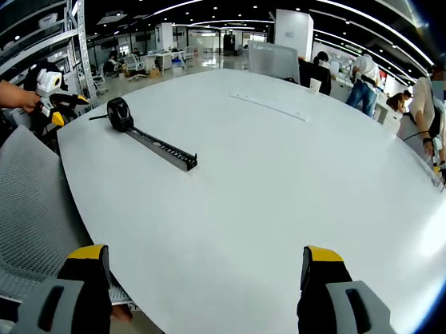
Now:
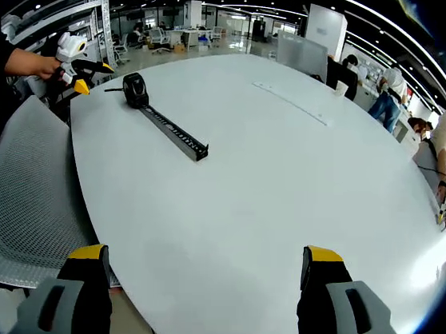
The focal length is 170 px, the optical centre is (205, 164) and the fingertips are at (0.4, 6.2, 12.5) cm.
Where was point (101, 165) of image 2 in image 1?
[96, 186]
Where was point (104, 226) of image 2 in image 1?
[104, 240]
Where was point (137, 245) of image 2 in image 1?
[140, 254]
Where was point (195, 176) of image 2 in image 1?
[187, 186]
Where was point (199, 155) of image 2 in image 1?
[189, 165]
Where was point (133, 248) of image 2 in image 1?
[136, 257]
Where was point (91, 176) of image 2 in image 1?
[86, 196]
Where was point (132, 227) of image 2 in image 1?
[132, 237]
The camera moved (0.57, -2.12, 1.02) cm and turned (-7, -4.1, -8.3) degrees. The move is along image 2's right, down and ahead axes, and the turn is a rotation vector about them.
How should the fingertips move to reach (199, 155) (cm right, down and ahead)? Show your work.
Same point in image 1: (189, 165)
Lens distortion: small
Without the rotation = (189, 165) rotated by (7, 4.1, 8.3) degrees = (203, 143)
Disparity in y = 143 - 155 = -12 px
Pixels from centre = 143 - 164 = -21 px
Depth = (focal length · move down - pixels from centre · move ahead) / disparity = (170 · (-2.12) - (-21) · 1.02) / (-12) = (-360.4 - (-21.42)) / (-12) = -338.98 / (-12) = 28.2 cm
Right of the camera = (x - centre x) · depth / focal length = (199 - 205) · 28.2 / 170 = -1.0 cm
Down from the camera = (y - centre y) · depth / focal length = (155 - 164) · 28.2 / 170 = -1.5 cm
Offset = (right, down, depth) - fingertips = (-1.0, -1.5, 28.2) - (0.4, 6.2, 12.5) = (-1.4, -7.7, 15.7) cm
Would closing now pinch that exact spot? no
